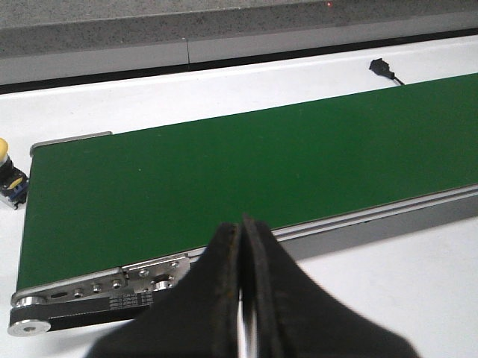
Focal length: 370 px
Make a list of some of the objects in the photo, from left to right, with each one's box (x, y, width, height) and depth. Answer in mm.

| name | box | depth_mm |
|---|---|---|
| green rectangular board | [17, 74, 461, 215] | 326 |
| black cable connector | [369, 58, 36, 27] | 559 |

